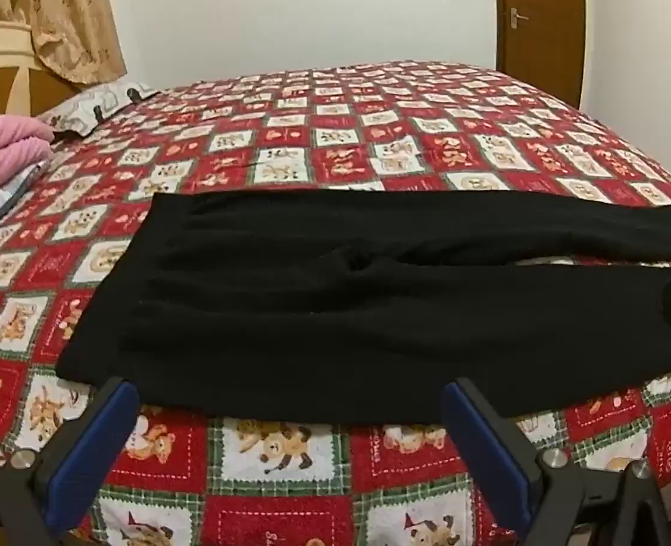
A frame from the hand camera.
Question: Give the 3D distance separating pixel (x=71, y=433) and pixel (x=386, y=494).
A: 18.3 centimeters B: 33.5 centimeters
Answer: A

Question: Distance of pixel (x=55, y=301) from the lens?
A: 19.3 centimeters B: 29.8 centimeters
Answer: B

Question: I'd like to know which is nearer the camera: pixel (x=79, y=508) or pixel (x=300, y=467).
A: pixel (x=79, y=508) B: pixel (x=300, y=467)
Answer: A

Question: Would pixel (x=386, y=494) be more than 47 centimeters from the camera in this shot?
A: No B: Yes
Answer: A

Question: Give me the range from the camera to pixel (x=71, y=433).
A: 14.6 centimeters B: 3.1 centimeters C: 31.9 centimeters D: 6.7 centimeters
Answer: D

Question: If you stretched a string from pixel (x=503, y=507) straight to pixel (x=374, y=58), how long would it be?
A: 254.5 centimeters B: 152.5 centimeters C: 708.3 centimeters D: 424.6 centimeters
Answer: A

